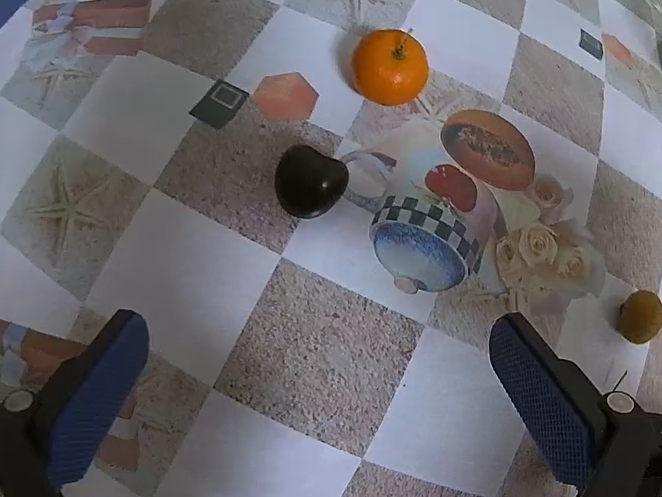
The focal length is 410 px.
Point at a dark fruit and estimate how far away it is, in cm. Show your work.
Pixel: (309, 182)
Edges: (276, 168), (338, 199)
Apparent size = sqrt((338 - 276)**2 + (199 - 168)**2) = 69 px
Actual size ~ 2.7 cm
Distance = focal length * actual size / apparent size = 410 * 2.7 / 69 = 16.0 cm
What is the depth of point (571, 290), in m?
0.17
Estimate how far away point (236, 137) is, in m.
0.19
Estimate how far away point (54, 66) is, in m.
0.20
